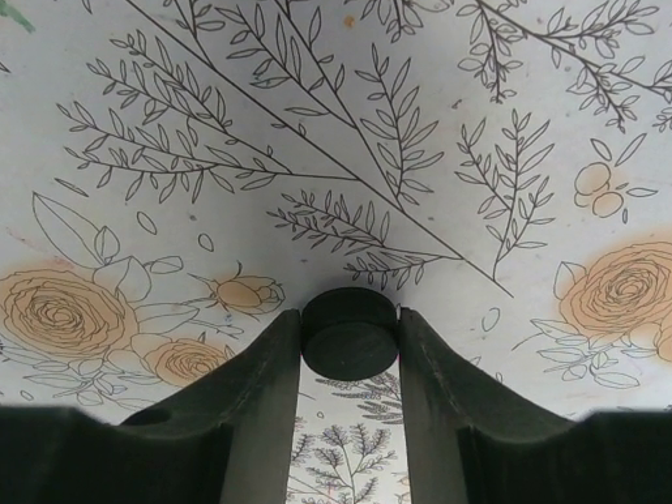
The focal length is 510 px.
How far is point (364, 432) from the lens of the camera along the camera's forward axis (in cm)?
20.1

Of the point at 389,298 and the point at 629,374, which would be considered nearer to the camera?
the point at 389,298

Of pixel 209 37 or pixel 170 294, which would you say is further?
pixel 170 294

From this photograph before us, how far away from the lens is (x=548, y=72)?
109 mm

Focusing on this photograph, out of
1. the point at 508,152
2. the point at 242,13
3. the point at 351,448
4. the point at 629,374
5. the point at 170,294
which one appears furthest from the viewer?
the point at 351,448

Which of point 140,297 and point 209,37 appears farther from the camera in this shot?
point 140,297

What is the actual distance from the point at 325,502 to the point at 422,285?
145 mm

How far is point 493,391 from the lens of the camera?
8.6 centimetres

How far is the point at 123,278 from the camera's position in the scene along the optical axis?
14.5 cm

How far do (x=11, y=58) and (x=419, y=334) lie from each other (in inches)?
4.09

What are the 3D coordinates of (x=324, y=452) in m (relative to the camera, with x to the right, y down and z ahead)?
(-0.005, 0.083, 0.211)

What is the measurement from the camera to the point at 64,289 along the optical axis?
14.7 cm

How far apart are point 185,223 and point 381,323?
59mm

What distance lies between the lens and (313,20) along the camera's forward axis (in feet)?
0.33

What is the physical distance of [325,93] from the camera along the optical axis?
0.11 meters

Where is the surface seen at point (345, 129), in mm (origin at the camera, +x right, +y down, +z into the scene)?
(2, -28, 117)

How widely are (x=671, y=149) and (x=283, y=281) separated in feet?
0.35

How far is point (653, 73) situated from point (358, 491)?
20.4 cm

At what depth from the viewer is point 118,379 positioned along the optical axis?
17.4cm

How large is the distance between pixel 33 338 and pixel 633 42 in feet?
0.59

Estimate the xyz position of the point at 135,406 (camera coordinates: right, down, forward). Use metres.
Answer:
(-0.072, 0.055, 0.185)

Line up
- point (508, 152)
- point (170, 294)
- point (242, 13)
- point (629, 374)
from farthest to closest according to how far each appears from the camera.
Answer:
point (629, 374)
point (170, 294)
point (508, 152)
point (242, 13)

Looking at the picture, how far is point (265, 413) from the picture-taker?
3.21 inches
